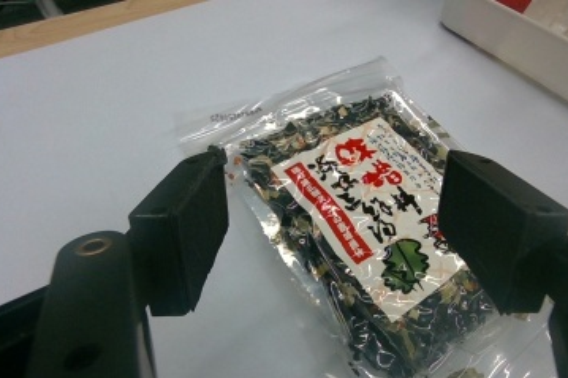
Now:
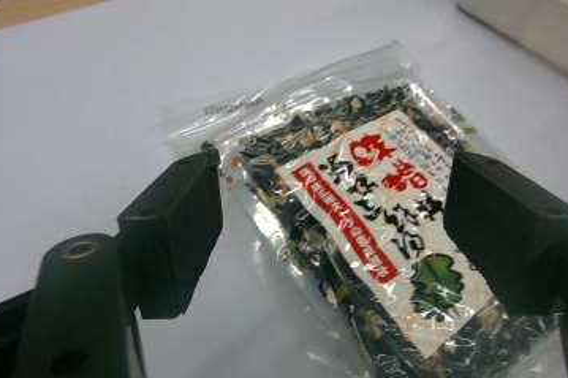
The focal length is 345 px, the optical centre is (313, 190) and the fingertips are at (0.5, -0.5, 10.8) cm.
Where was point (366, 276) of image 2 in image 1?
[345, 256]
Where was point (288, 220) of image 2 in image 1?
[280, 210]
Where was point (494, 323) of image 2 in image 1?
[453, 296]
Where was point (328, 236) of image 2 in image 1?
[313, 223]
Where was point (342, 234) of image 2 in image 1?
[325, 222]
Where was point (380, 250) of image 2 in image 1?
[358, 235]
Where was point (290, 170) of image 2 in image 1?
[283, 168]
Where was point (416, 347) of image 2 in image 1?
[385, 313]
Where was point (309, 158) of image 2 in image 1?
[300, 159]
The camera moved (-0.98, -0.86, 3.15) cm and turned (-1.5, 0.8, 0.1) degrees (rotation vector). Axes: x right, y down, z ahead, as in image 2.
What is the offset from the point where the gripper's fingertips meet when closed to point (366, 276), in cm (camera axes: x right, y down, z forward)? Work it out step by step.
Match in image 1: (345, 256)
Lens distortion: small
Without the rotation = (345, 256) rotated by (1.5, -0.8, -0.1) degrees = (340, 247)
Disparity in y = 247 - 276 = -29 px
Pixels from centre = 247 - 190 = 57 px
Depth = (focal length * move down - pixels from centre * move ahead) / disparity = (345 * (-0.86) - 57 * 3.15) / (-29) = (-296.7 - 179.55) / (-29) = -476.25 / (-29) = 16.4 cm
Right of the camera = (x - centre x) * depth / focal length = (366 - 313) * 16.4 / 345 = 2.5 cm
Down from the camera = (y - centre y) * depth / focal length = (276 - 190) * 16.4 / 345 = 4.1 cm
Offset = (right, down, depth) - fingertips = (2.5, 4.1, 16.4) - (0.5, -0.5, 10.8) = (2.0, 4.6, 5.6) cm
Between the fingers? no
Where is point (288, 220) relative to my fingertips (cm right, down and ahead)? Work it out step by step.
Match in image 1: (280, 210)
Lens distortion: small
Without the rotation = (280, 210) rotated by (1.5, -0.8, -0.1) degrees = (275, 201)
Disparity in y = 201 - 220 = -19 px
Pixels from centre = 201 - 190 = 11 px
Depth = (focal length * move down - pixels from centre * move ahead) / disparity = (345 * (-0.86) - 11 * 3.15) / (-19) = (-296.7 - 34.65) / (-19) = -331.35 / (-19) = 17.4 cm
Right of the camera = (x - centre x) * depth / focal length = (288 - 313) * 17.4 / 345 = -1.3 cm
Down from the camera = (y - centre y) * depth / focal length = (220 - 190) * 17.4 / 345 = 1.5 cm
Offset = (right, down, depth) - fingertips = (-1.3, 1.5, 17.4) - (0.5, -0.5, 10.8) = (-1.8, 2.0, 6.6) cm
Between the fingers? no
